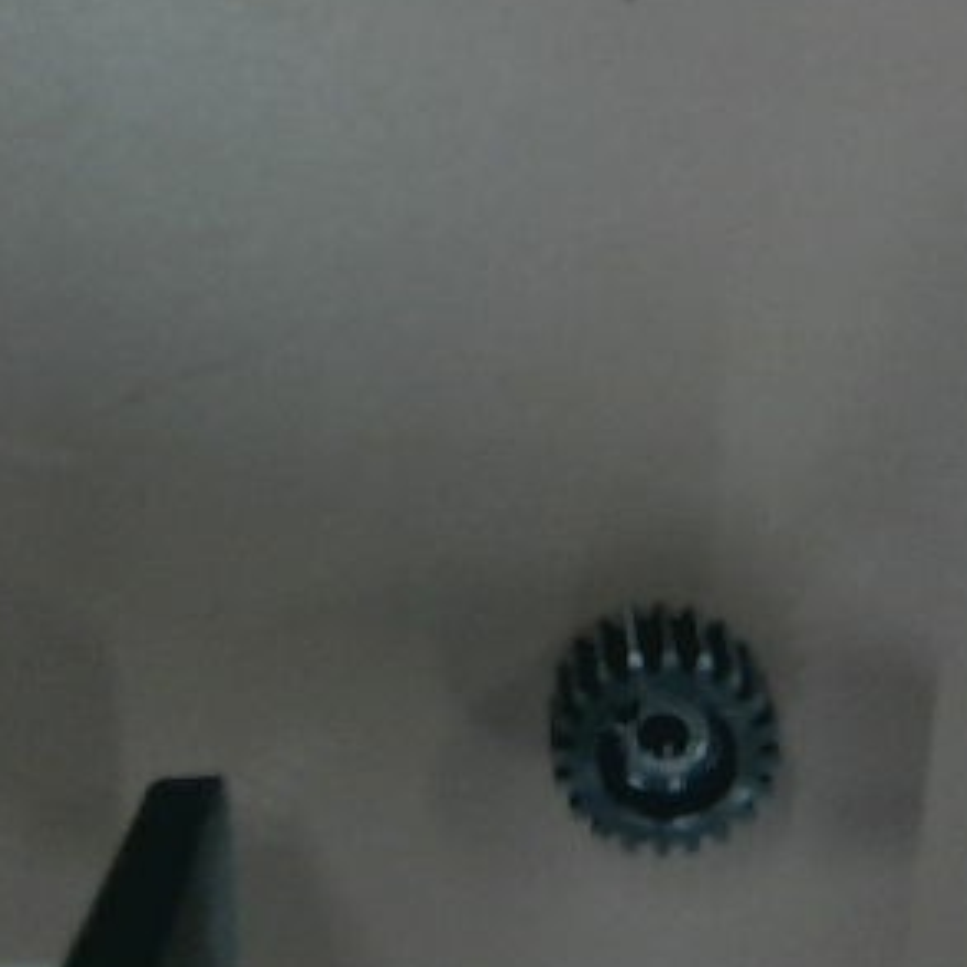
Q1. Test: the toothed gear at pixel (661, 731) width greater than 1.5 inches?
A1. no

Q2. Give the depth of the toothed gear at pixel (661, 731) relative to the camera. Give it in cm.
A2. About 14.9 centimeters.

